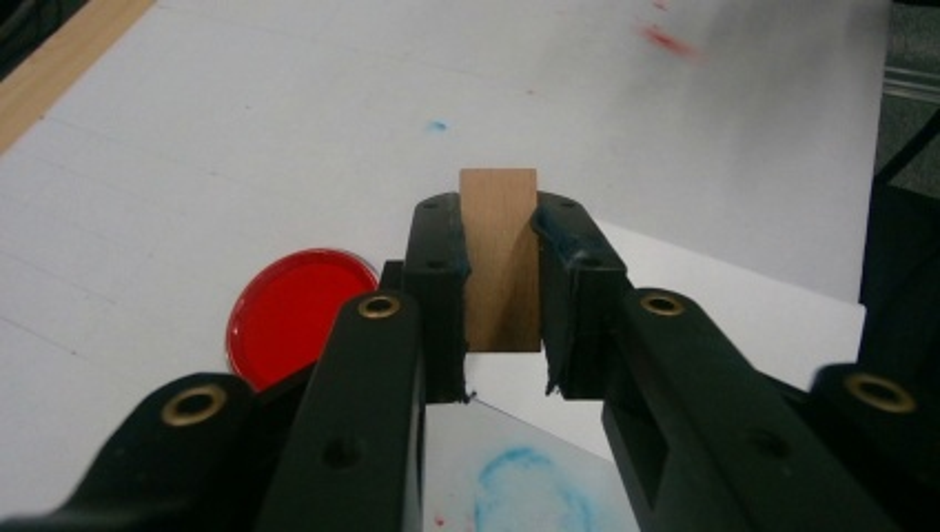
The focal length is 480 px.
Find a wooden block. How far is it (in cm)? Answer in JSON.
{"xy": [499, 256], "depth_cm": 10.2}
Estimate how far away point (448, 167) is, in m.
0.27
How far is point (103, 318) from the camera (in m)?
0.25
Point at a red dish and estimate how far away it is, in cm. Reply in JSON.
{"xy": [293, 311], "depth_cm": 22.8}
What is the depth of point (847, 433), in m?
0.06
